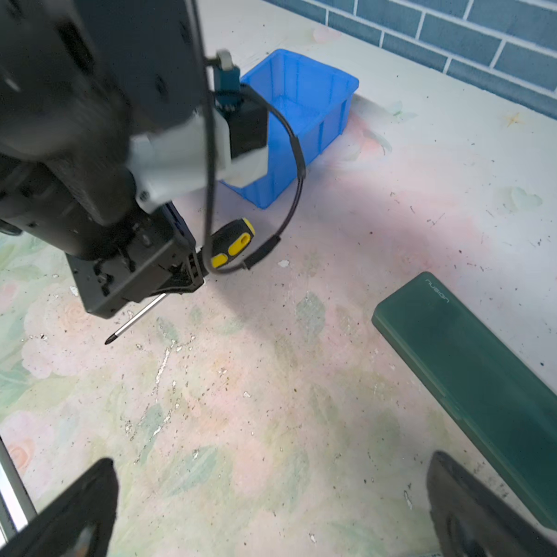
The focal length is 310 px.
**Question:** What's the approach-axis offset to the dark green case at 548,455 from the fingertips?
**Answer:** 3.8in

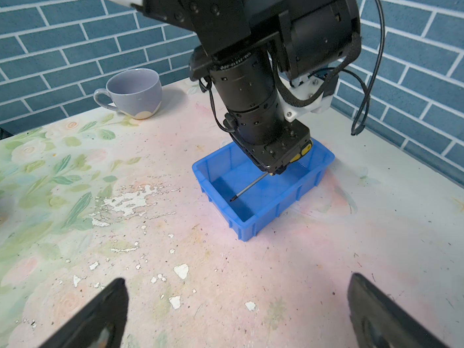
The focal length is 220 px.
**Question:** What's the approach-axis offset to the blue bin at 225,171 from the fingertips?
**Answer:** 11.7in

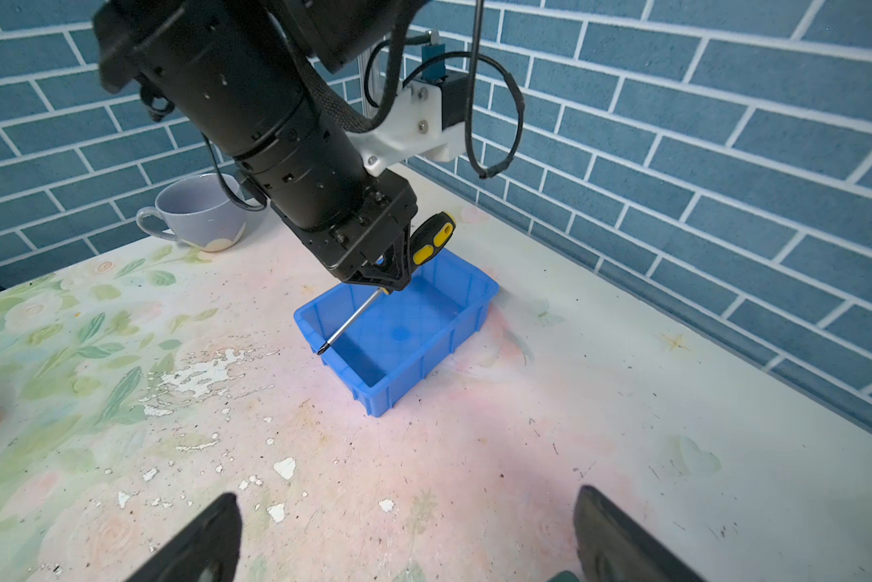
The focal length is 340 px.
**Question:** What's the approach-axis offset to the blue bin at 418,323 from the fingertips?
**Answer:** 12.5in

